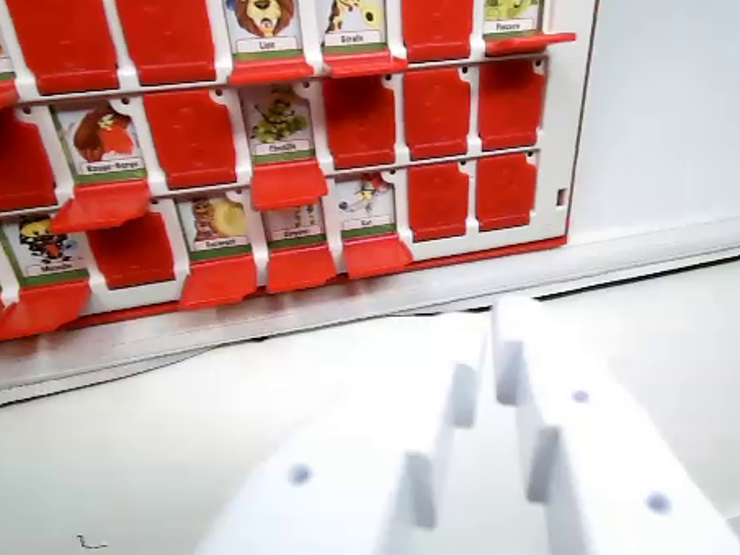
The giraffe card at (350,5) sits 0.206 m from the camera.
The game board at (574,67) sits 0.225 m from the camera.
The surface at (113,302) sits 0.246 m from the camera.
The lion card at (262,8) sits 0.203 m from the camera.
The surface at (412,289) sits 0.270 m from the camera.
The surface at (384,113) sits 0.223 m from the camera.
